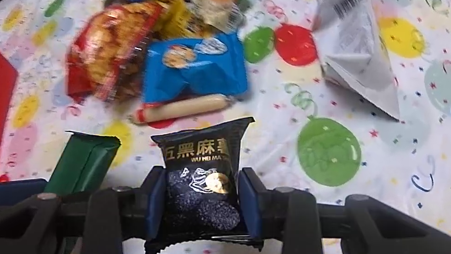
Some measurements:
If this shot were displayed mirrored, like a selfie preview, is the green snack bar on the right or left of the black sesame packet @ column 201, row 159?
Answer:
right
Which is safer from a crop that removes the bottom part of the photo, the green snack bar or the snack pack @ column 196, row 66?
Answer:
the snack pack
With a dark bar growing down from the image's top, would the black sesame packet @ column 201, row 159 stay uncovered longer than the snack pack?
Answer:
yes
If the two vertical halves of the frame changed places, would the green snack bar be found to the right of the centre line?
Answer:
yes
Towing the green snack bar and the black sesame packet @ column 201, row 159 away from the lens together, is the black sesame packet @ column 201, row 159 the trailing one?
Answer:
yes
